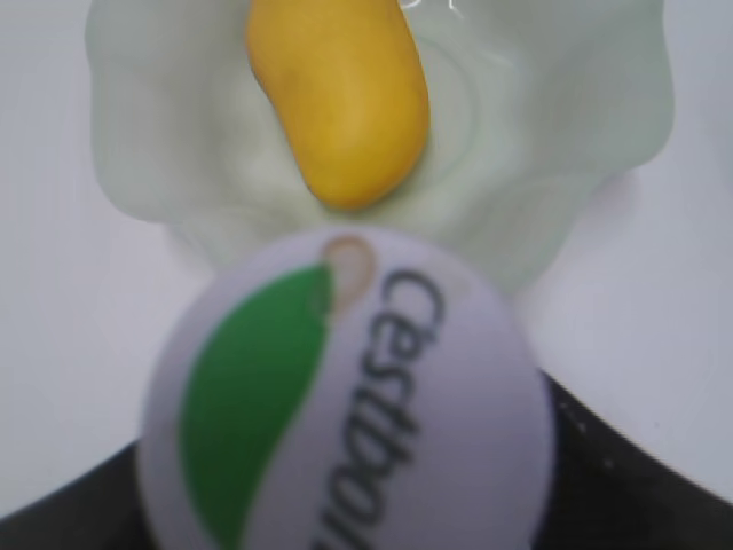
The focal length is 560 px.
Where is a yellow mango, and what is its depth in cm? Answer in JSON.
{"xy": [337, 68], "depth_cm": 18.8}
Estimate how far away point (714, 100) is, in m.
0.237
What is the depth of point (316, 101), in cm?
19.0
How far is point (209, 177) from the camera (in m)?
0.211
